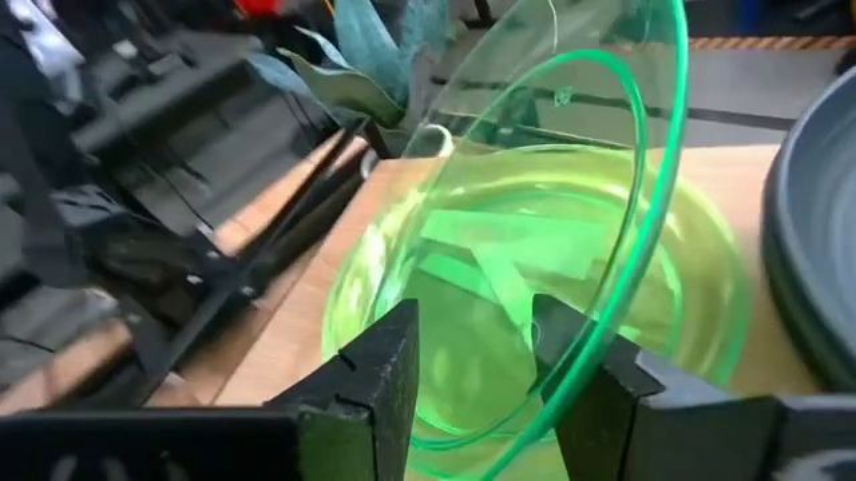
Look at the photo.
How far laterally do the gripper fingers have to travel to be aligned with the dark plate located at (x=809, y=191), in cm? No need to be exact.
The off-center distance of the dark plate located at (x=809, y=191) from the gripper centerline is 9 centimeters right.
how far away is the dark plate located at (x=809, y=191) from the camera in this shot
Answer in cm. No need to be exact.
From the lens, the dark plate located at (x=809, y=191) is about 12 centimeters away.
